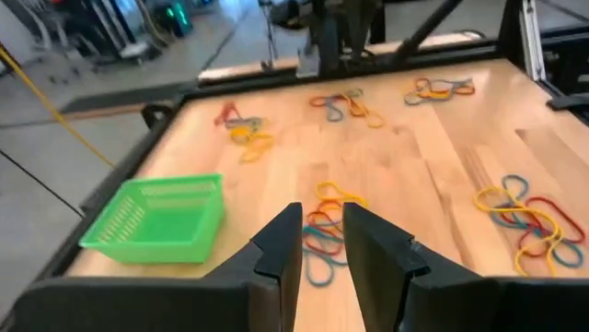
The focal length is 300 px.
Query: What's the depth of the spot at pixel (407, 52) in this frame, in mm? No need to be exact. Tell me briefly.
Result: About 632 mm.
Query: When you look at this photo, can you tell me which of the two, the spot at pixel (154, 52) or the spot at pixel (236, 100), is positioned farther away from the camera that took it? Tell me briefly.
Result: The spot at pixel (154, 52), I'd say.
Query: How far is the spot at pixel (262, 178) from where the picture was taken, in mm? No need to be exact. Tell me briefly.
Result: Somewhere near 466 mm.
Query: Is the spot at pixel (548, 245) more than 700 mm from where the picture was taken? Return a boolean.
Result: false
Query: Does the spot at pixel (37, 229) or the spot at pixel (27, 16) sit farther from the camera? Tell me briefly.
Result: The more distant is the spot at pixel (27, 16).
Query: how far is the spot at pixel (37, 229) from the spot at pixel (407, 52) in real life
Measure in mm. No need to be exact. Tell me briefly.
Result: Around 2239 mm, point to point.
